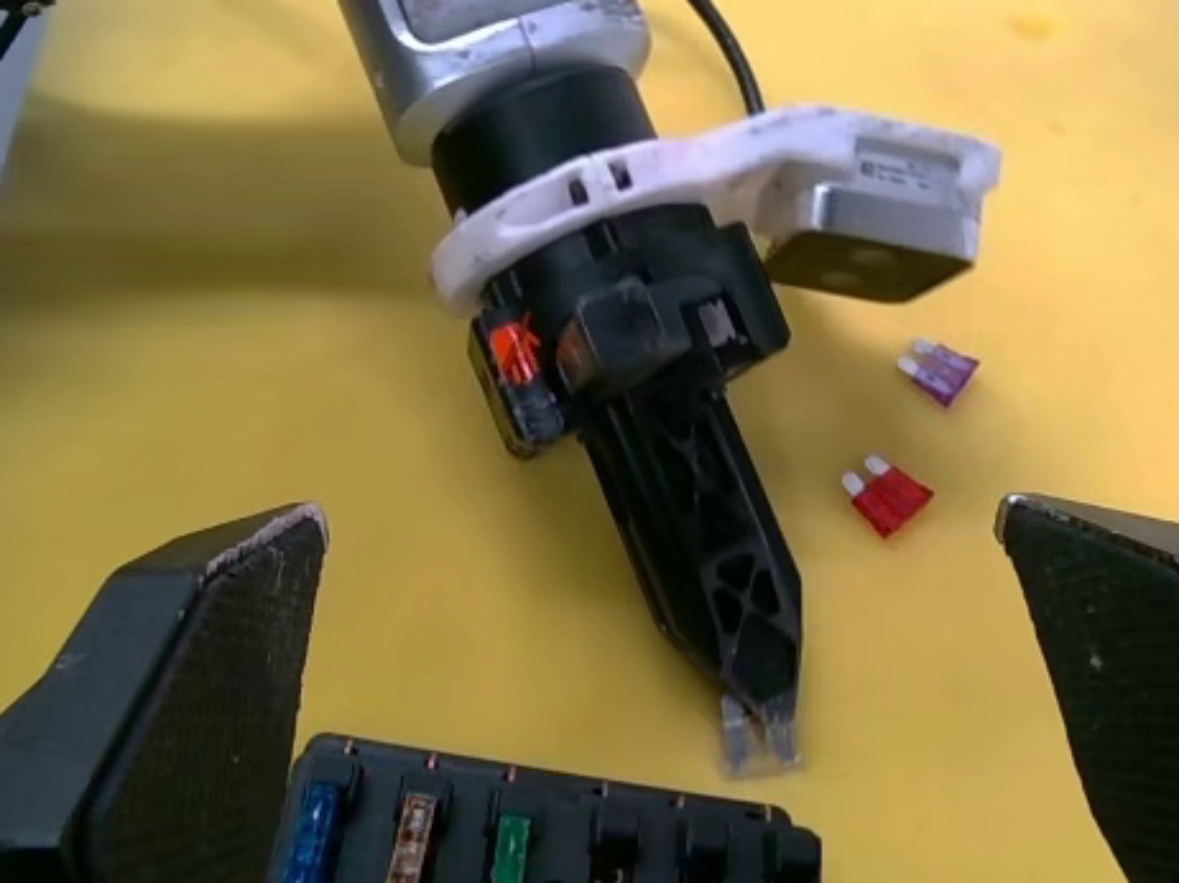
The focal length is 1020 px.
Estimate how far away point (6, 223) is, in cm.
25.0
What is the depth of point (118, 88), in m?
0.282
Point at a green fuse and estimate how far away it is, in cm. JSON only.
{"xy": [504, 881], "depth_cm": 15.6}
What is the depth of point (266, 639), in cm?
8.6
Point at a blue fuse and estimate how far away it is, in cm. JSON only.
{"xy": [307, 881], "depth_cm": 15.3}
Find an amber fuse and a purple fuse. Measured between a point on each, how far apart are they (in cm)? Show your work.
Amber fuse: at (409, 861), depth ~ 15.5 cm
Purple fuse: at (940, 373), depth ~ 27.6 cm
Offset in the image plane ~ 15.0 cm
Depth offset = 27.6 - 15.5 = 12.1 cm
Total distance = sqrt(offset in the image plane**2 + depth offset**2) = sqrt(15.0**2 + 12.1**2) = 19.3 cm
